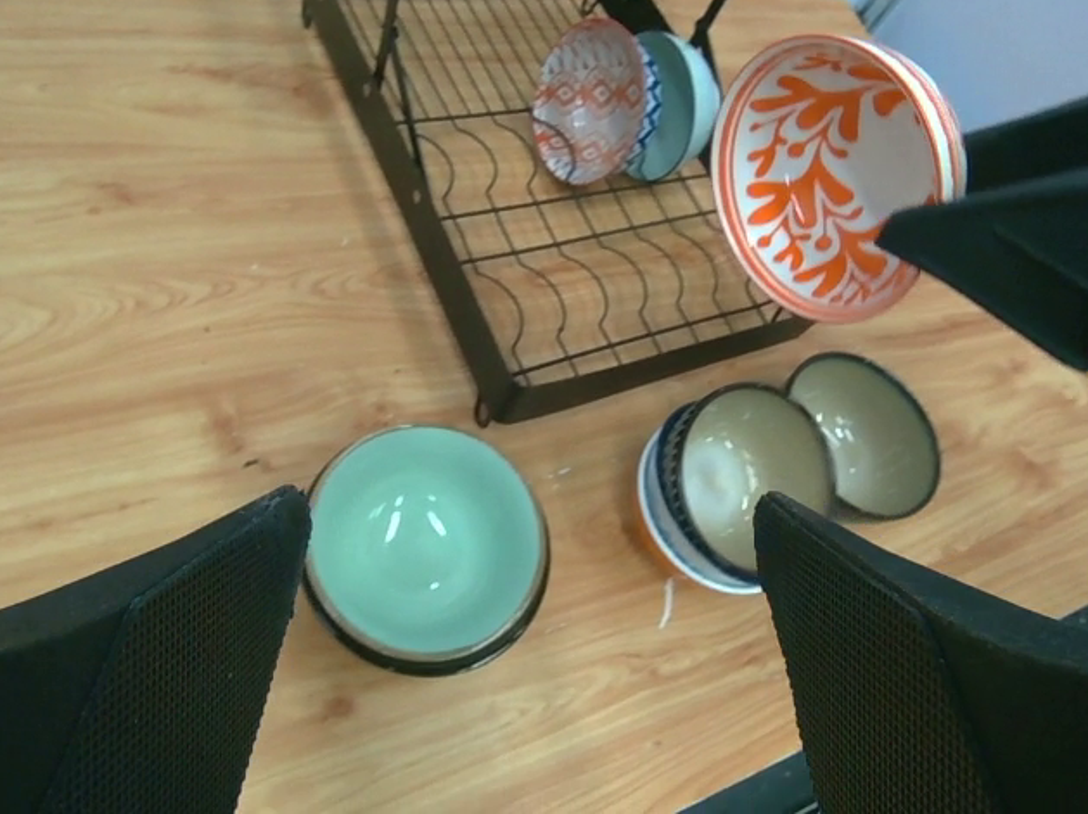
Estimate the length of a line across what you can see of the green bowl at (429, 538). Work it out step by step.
Physical span ≈ 12.4 cm
Opposite edges: (426, 427), (426, 674)
Apparent span = 674 − 427 = 247 px
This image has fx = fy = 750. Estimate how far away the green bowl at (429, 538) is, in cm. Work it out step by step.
Distance = focal length × physical span / apparent span = 750 × 12.4 / 247 = 37.7 cm
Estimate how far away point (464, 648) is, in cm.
35.3
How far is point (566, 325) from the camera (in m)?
0.536
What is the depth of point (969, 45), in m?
0.827
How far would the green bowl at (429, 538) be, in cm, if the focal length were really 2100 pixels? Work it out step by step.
Distance = focal length × physical span / apparent span = 2100 × 12.4 / 247 = 105.4 cm
